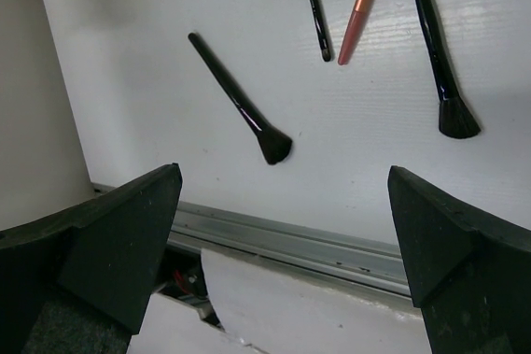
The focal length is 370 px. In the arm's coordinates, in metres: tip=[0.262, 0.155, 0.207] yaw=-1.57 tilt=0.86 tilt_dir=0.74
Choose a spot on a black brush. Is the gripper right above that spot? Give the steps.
Black brush: at (274, 143)
Where the gripper would land: (436, 101)
Gap right in the picture ~ -0.161 m
Gap up in the picture ~ -0.064 m
Picture right, in the arm's axes = (cos(yaw), sin(yaw)) = (cos(-1.57), sin(-1.57)) = (0.001, -1.000)
Picture up, in the arm's axes = (-sin(yaw), cos(yaw)) = (1.000, 0.001)
Move = gap right * picture right + gap up * picture up = -0.161 * (0.001, -1.000) + (-0.064) * (1.000, 0.001) = (-0.064, 0.161) m
New position = tip + move = (0.262, 0.155) + (-0.064, 0.161) = (0.198, 0.316) m
Length of the move = sqrt((-0.064)**2 + 0.161**2) = 0.173 m
Lined up (within 0.02 m)? 0.173 >= 0.02, so no
